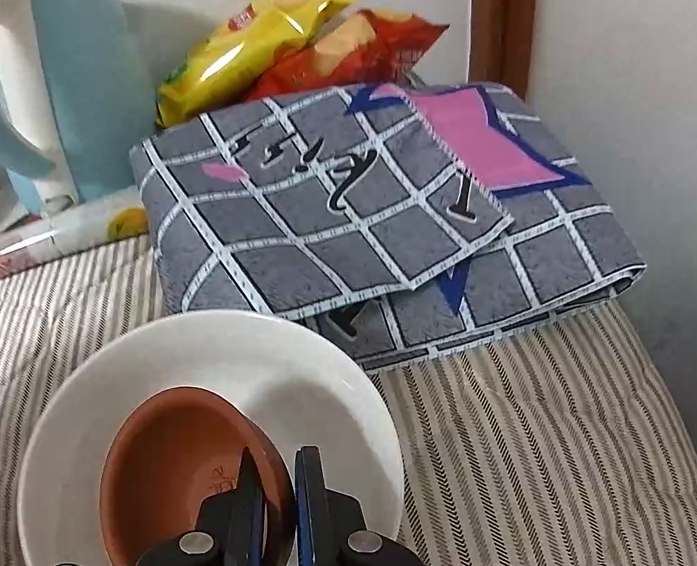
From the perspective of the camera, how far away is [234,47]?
0.971ft

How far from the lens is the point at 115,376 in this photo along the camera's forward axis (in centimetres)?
13.5

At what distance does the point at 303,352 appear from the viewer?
0.466ft

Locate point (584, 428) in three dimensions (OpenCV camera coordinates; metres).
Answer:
(0.120, 0.065, 0.181)

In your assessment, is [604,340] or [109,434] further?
[604,340]

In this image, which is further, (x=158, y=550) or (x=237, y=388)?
(x=237, y=388)

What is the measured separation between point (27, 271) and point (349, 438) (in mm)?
278

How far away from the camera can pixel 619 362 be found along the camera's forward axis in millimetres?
207

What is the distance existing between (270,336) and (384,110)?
16.3cm

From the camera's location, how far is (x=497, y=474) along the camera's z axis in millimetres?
164

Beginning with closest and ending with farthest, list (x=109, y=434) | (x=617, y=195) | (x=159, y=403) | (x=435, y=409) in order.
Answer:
1. (x=159, y=403)
2. (x=109, y=434)
3. (x=435, y=409)
4. (x=617, y=195)

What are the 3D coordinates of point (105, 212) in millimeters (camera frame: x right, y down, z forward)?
(-159, -53, 252)

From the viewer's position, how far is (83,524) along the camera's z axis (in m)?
0.106

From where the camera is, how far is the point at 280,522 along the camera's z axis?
88 mm

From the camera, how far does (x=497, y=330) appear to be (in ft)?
0.711

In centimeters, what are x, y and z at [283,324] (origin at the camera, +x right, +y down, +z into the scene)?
(-2.2, 1.4, 14.4)

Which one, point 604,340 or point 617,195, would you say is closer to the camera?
point 604,340

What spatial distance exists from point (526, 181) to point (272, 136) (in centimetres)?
15.1

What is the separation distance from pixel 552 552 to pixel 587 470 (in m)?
0.044

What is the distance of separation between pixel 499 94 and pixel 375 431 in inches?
10.47

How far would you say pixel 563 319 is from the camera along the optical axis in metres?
0.226

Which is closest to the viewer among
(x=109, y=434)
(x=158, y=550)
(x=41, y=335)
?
(x=158, y=550)

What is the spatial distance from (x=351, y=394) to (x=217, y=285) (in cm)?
7.6
